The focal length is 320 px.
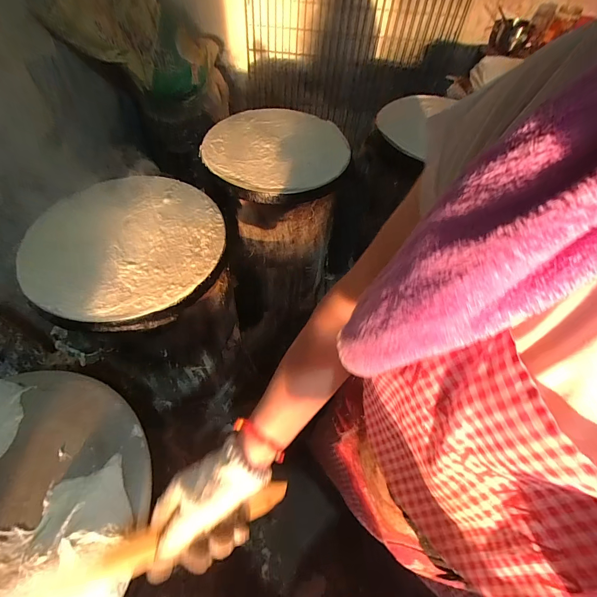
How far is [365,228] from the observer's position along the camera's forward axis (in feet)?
3.635

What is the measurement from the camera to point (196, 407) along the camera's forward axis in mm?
1002

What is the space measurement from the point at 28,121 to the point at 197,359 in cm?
99.6

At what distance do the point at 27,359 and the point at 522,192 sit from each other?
1.063m

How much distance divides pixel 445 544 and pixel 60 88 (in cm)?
162.1

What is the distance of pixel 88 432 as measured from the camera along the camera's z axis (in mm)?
431

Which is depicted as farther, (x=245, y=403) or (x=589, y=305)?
(x=245, y=403)

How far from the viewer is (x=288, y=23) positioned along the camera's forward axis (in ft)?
5.954

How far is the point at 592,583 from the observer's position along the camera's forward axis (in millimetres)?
165

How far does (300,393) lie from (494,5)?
7.146 feet

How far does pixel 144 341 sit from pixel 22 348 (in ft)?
1.425

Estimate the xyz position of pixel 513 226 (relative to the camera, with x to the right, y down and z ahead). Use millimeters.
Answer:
(100, -33, 151)

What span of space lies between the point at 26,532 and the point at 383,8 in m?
2.349

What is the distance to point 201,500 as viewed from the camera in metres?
0.323

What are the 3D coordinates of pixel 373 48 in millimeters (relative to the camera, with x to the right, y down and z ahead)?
(413, -1382, 1793)

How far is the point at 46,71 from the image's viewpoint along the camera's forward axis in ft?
3.561

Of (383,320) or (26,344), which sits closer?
(383,320)

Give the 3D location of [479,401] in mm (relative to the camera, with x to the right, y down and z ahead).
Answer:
(106, 61, 189)

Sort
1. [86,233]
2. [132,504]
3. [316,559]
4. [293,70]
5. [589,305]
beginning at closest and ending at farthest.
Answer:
[589,305]
[132,504]
[86,233]
[316,559]
[293,70]

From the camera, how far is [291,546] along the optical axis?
1.102 m

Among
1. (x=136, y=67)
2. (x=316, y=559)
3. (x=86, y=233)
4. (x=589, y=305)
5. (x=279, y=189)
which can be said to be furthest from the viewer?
(x=136, y=67)

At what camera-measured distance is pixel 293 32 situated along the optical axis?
1852mm

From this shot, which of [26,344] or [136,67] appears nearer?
[26,344]
